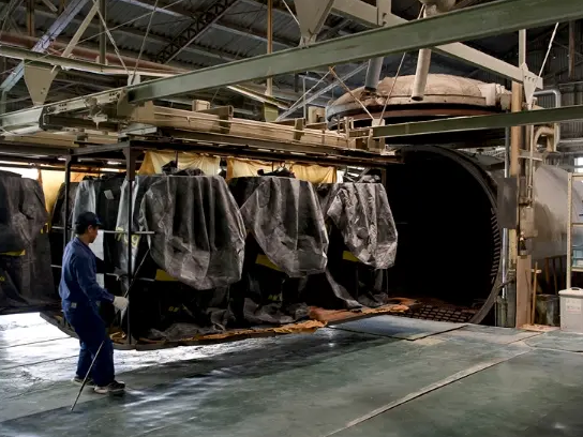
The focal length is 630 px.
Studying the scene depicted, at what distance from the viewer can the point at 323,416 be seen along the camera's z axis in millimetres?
5505

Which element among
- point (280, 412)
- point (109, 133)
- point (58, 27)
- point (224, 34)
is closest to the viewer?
point (280, 412)

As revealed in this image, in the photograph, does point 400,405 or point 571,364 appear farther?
point 571,364

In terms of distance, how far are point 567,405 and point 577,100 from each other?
16106 millimetres

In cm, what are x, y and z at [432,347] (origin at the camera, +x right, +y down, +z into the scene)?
(190, 174, 841)

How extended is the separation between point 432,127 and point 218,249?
9.75 feet

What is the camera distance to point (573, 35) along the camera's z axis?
18.7 metres

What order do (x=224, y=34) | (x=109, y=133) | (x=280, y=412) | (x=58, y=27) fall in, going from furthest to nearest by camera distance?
1. (x=224, y=34)
2. (x=58, y=27)
3. (x=109, y=133)
4. (x=280, y=412)

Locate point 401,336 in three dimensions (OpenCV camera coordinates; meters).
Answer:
(1.61, 1.74, 9.17)

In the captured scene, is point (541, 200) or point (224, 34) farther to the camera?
point (224, 34)

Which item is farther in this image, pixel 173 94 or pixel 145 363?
pixel 145 363

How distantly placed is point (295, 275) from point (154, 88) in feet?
9.13

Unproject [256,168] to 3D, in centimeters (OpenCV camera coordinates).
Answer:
(-46, -65, 832)

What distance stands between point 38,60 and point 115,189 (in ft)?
5.48

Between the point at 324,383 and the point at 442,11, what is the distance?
12.5 feet

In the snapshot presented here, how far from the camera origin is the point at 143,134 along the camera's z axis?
6818 millimetres

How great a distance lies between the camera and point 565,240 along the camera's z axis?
1167 centimetres

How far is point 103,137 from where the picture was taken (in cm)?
834

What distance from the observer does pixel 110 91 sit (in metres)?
6.34

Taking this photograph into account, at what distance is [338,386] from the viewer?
21.3 feet

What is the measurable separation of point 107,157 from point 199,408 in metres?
3.65

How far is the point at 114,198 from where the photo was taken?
281 inches

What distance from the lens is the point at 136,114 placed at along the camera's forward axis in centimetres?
654
